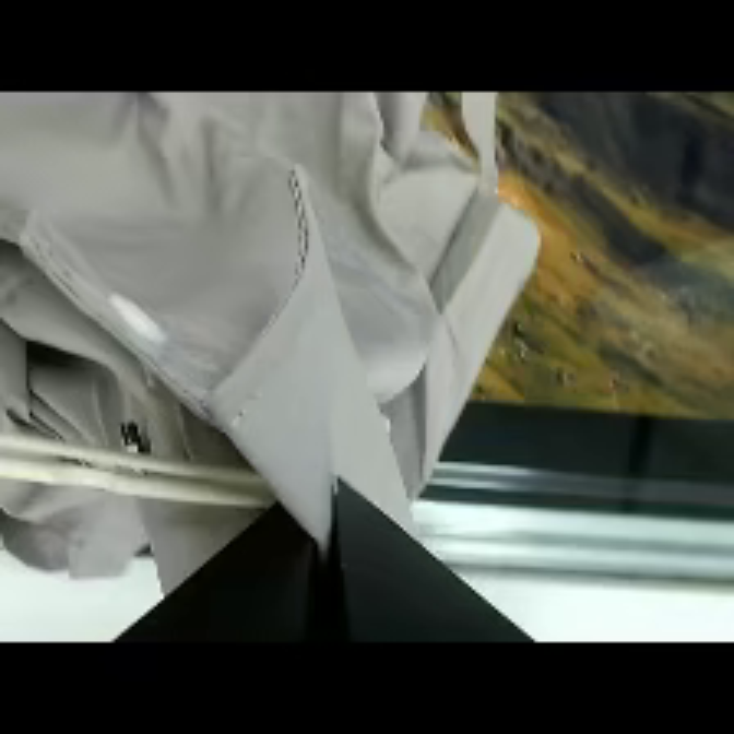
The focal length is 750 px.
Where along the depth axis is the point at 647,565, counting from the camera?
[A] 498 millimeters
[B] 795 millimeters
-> A
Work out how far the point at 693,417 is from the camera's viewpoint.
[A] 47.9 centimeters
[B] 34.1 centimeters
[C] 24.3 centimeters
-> A
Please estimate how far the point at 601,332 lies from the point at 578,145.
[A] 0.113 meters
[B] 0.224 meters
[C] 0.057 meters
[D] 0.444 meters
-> A
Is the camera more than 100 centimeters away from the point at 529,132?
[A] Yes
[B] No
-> B
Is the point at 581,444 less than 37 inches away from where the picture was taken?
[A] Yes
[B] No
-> A
